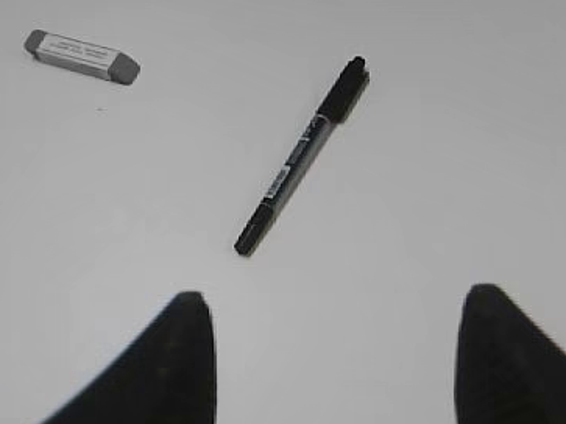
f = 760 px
Checking: how far is the point at (482, 251) from my camera right now (cm)? 38.3 cm
For the log: distance between the grey rectangular eraser located at (80, 56) and the slim black pen located at (300, 156) (cm)? 14.4 cm
How far back from the lens is the slim black pen located at (300, 156) (cm)? 40.8 cm
